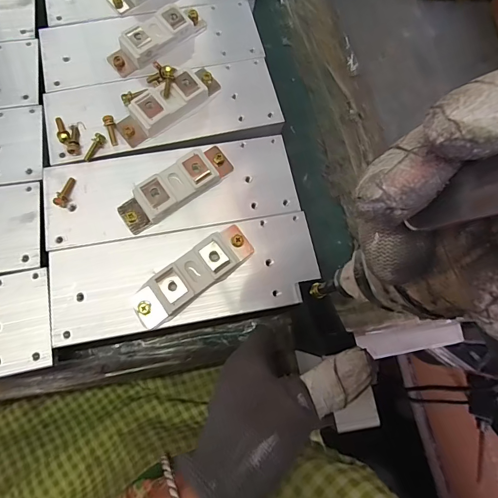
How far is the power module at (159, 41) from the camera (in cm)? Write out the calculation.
Edge pixels: (109, 64), (197, 11)
Physical span ≈ 8.7 cm
Span in pixels = sqrt((197 - 109)^2 + (64 - 11)^2) = 103 px
Focal length ≈ 370 px
Distance from the camera = focal length * physical span / span in pixels = 370 * 8.7 / 103 = 31.3 cm
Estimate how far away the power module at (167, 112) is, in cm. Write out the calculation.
Edge pixels: (117, 132), (208, 71)
Physical span ≈ 8.7 cm
Span in pixels = sqrt((208 - 117)^2 + (132 - 71)^2) = 110 px
Distance from the camera = focal length * physical span / span in pixels = 370 * 8.7 / 110 = 29.3 cm
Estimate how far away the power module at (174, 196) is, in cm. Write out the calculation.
Edge pixels: (122, 221), (223, 153)
Physical span ≈ 8.9 cm
Span in pixels = sqrt((223 - 122)^2 + (221 - 153)^2) = 122 px
Distance from the camera = focal length * physical span / span in pixels = 370 * 8.9 / 122 = 27.0 cm
